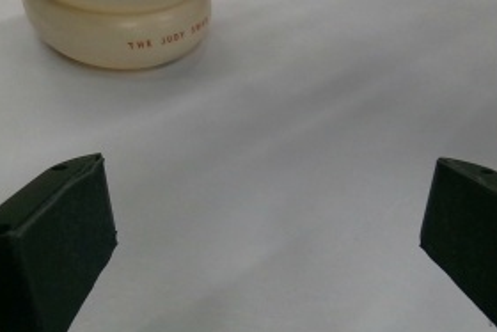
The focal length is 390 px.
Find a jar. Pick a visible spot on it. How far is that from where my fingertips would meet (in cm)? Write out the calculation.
Where the fingertips would meet: pixel (263, 196), depth ~ 10.8 cm
Jar: pixel (114, 36), depth ~ 19.1 cm
Forward = object depth - fingertip depth = 19.1 - 10.8 = 8.3 cm
Right of the fingertips ~ -7.1 cm
Down from the fingertips ~ -8.4 cm
Straight-line distance = sqrt(forward**2 + right**2 + down**2) = sqrt(8.3**2 + (-7.1)**2 + (-8.4)**2) = 13.8 cm
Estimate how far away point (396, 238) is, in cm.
17.4
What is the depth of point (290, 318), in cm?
14.6
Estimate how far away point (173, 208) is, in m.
0.167
